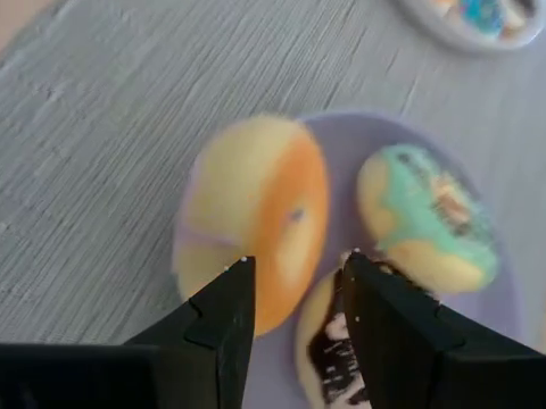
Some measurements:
Input: How far does the camera sit from the orange-iced donut @ column 257, row 222 in centimetres? Number only.
Output: 12.3
Input: Work out how far the surface at column 427, row 42 is from the camera's viewpoint. [centimetres] Number only.
Output: 28.2
Input: Depth estimate for the lilac plate @ column 507, row 297, please. [centimetres] Number only.
Output: 27.3
Input: Is the gap between the camera and the surface at column 334, row 66 smaller than 40 cm?
Output: Yep
Input: Let me know whether the surface at column 236, row 334 is farther from the camera than 10 cm.
Output: Nope
